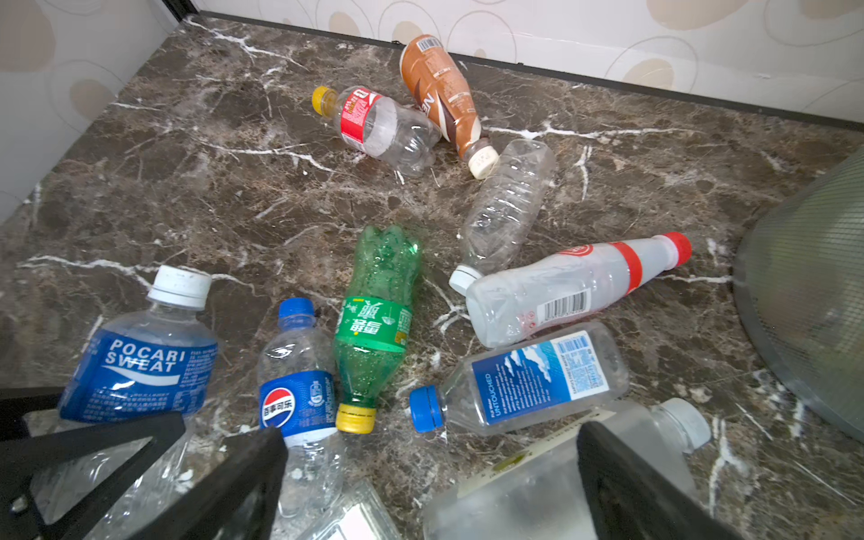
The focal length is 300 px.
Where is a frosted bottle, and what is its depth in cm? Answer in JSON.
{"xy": [541, 295], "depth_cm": 23.3}
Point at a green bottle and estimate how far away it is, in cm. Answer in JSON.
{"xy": [373, 325], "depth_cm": 23.4}
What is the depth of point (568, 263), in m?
0.24
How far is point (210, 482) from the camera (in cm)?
7.1
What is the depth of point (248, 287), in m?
0.32
